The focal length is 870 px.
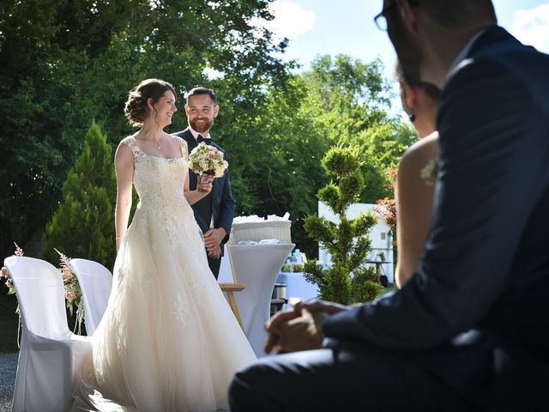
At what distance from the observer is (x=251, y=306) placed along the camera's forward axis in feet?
29.7

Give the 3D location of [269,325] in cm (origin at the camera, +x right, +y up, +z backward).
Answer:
(-1, -23, -167)

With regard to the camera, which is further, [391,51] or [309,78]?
[309,78]

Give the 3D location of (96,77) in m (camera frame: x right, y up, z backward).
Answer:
(-4.19, 3.02, -20.48)

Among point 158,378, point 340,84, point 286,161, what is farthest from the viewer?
point 340,84

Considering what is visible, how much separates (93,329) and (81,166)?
8672 millimetres

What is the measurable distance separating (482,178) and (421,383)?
1.14 feet

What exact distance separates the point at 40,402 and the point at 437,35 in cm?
454

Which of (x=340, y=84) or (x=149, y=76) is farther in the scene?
(x=340, y=84)

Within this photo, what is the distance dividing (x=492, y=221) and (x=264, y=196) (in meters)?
30.4

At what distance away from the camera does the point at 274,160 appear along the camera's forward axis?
96.1 feet

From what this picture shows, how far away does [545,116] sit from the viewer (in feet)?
4.32

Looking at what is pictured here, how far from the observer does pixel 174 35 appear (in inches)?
955

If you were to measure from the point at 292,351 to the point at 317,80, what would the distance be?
5081 centimetres

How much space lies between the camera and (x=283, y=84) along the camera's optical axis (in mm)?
26328

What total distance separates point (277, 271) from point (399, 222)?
7.41 m

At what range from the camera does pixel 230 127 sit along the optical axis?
25.4m

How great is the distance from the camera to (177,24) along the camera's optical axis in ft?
79.1

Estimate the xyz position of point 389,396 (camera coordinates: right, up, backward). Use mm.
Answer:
(182, -303, -1387)

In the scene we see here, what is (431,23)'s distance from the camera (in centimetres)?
157

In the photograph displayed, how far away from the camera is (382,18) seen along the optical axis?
1.68 m

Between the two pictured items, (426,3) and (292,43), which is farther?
(292,43)

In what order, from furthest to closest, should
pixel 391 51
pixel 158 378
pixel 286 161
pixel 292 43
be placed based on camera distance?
1. pixel 286 161
2. pixel 292 43
3. pixel 158 378
4. pixel 391 51
